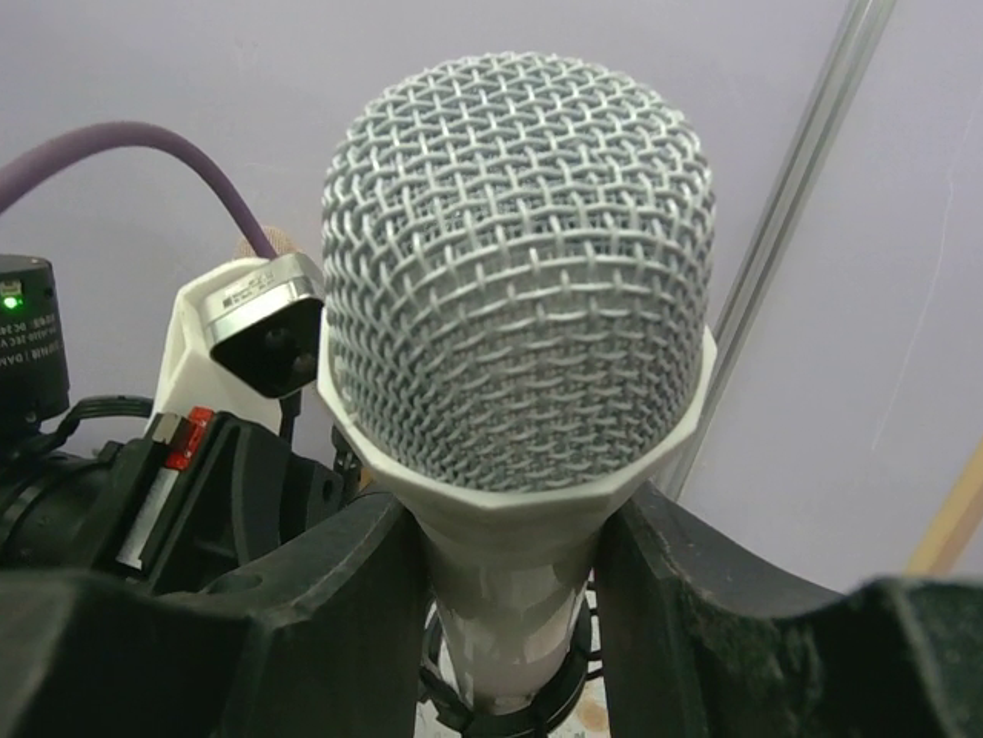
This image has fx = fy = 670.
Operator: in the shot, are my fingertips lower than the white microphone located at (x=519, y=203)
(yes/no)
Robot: Yes.
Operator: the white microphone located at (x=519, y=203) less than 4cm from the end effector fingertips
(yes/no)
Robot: No.
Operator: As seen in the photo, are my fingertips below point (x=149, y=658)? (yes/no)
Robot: No.
